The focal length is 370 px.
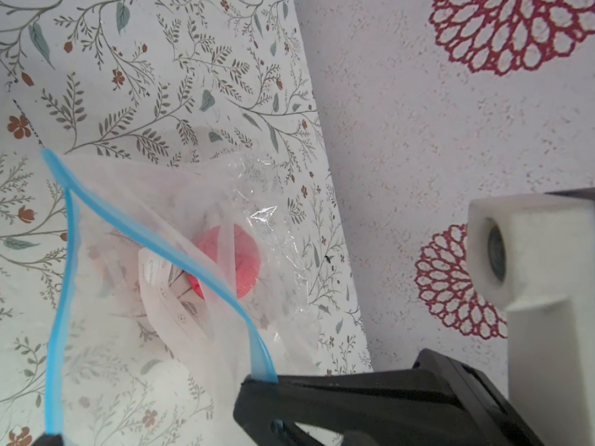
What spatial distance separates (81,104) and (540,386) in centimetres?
31.8

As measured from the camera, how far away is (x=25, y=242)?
21.8 centimetres

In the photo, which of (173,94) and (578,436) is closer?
(578,436)

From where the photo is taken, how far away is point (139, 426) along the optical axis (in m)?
0.271

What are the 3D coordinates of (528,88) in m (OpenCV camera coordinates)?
(0.289, -0.162, 0.587)

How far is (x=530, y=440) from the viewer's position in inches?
5.81

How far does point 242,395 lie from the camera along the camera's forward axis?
0.479ft

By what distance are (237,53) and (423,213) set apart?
380 millimetres

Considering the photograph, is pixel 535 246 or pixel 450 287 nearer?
pixel 535 246

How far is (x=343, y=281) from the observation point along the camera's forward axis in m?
0.631

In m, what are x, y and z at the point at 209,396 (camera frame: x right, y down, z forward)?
(-0.086, 0.159, 0.343)

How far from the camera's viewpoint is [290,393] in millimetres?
144

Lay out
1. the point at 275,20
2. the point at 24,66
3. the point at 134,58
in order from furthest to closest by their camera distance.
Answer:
the point at 275,20
the point at 134,58
the point at 24,66

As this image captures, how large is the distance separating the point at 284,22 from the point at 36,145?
470 millimetres

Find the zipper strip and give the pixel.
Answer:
(55, 327)

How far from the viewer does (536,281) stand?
0.124 metres

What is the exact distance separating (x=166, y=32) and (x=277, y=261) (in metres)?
0.277

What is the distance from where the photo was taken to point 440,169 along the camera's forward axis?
645mm
